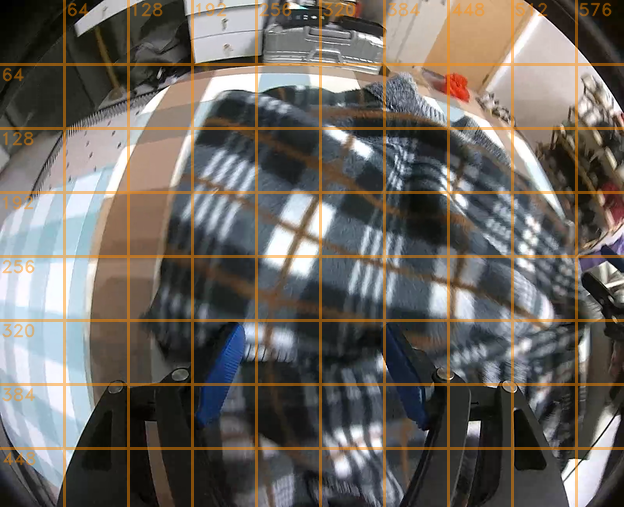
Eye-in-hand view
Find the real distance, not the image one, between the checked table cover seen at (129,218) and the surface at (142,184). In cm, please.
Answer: 3.3
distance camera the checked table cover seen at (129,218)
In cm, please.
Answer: 15.2
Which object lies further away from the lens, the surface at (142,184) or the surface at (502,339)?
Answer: surface at (142,184)
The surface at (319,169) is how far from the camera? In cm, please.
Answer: 14.0
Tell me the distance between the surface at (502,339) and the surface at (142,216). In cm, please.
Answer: 29.7
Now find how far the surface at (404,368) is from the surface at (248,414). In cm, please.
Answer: 8.3
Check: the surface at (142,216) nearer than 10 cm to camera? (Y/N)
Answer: N
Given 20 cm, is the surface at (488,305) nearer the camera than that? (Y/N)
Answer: Y
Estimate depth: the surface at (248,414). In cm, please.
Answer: 10.8
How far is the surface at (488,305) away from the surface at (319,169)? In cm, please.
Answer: 15.2
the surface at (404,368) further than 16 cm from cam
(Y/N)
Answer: N
